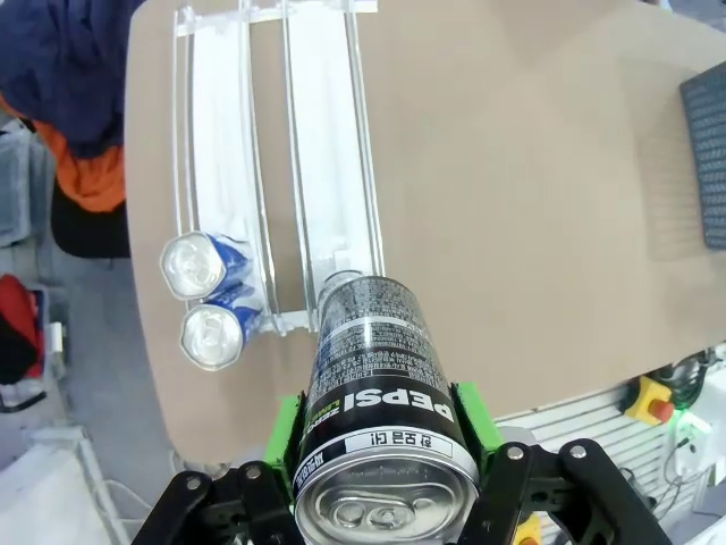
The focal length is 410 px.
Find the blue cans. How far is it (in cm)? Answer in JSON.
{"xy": [195, 265], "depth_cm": 28.9}
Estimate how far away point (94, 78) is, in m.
0.645
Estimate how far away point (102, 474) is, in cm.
130.6
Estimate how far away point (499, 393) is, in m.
0.483
